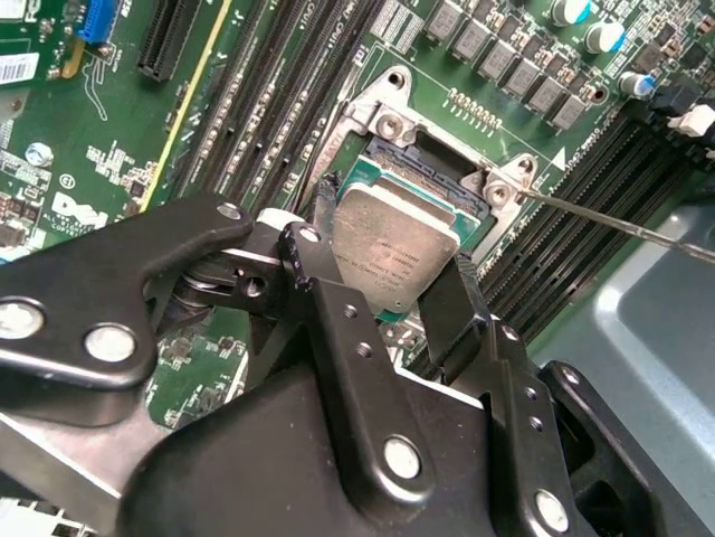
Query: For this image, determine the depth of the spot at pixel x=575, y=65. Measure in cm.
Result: 14.3
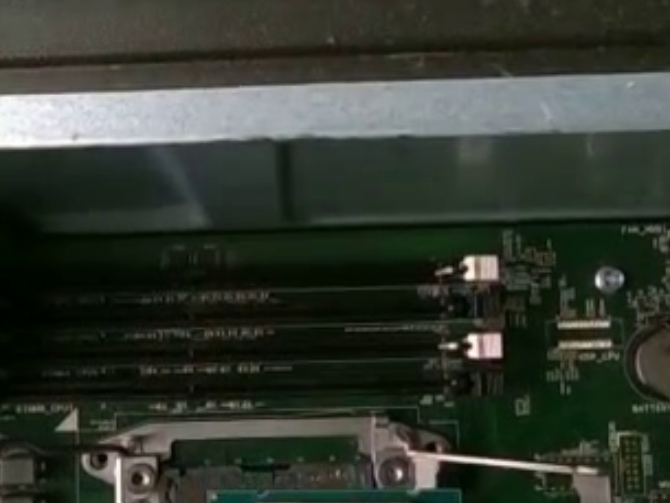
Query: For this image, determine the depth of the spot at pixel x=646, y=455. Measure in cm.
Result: 24.9
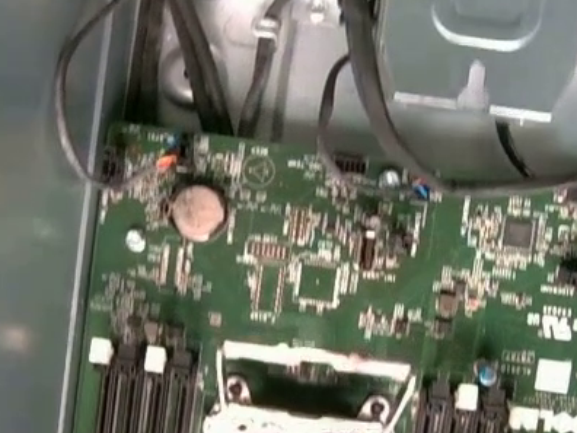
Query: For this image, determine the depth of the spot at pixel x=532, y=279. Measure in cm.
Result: 21.9
